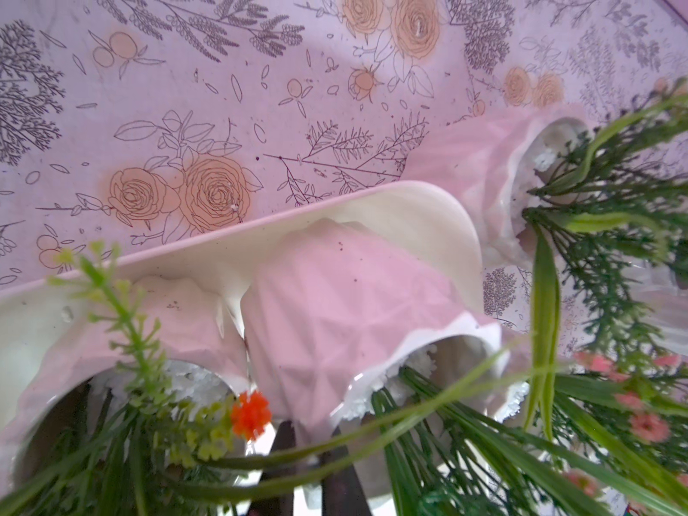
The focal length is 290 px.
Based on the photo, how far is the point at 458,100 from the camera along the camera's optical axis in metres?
0.226

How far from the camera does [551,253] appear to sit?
0.527ft

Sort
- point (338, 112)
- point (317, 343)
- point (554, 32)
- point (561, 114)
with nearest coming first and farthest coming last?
1. point (317, 343)
2. point (561, 114)
3. point (338, 112)
4. point (554, 32)

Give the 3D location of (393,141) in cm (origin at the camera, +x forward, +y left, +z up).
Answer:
(20.7, -3.3, 7.5)

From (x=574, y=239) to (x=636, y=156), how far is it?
0.039 metres

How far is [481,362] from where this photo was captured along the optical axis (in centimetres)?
11.3

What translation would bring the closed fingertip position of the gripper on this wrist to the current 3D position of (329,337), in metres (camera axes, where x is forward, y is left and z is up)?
(0.000, -0.006, 0.029)

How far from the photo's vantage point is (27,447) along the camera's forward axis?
86 mm

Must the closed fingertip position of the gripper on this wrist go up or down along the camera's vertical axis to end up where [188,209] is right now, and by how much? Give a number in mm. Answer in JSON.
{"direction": "up", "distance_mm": 79}

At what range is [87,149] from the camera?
0.130 m

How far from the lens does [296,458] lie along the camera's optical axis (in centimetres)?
8.0

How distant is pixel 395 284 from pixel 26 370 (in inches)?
7.50

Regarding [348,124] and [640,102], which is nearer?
[348,124]

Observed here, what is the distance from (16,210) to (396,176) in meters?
0.215

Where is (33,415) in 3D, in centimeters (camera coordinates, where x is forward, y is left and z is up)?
(8.4, 10.5, -5.0)

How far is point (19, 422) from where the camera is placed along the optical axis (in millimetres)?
83

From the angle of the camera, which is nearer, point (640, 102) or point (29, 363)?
point (29, 363)

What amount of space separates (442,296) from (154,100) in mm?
162

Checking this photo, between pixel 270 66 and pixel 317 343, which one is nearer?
pixel 317 343

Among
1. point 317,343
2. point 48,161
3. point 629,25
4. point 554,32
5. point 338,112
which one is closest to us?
point 317,343

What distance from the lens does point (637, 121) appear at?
0.129m

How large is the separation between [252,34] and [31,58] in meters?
0.102

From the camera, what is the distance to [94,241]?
137 mm

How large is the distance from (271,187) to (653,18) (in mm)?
390

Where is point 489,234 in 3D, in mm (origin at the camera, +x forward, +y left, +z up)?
(167, -77, 12)

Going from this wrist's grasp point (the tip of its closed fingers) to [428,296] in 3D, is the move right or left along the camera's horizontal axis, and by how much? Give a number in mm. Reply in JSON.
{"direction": "right", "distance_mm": 39}

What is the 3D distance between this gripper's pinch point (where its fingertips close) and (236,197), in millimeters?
125
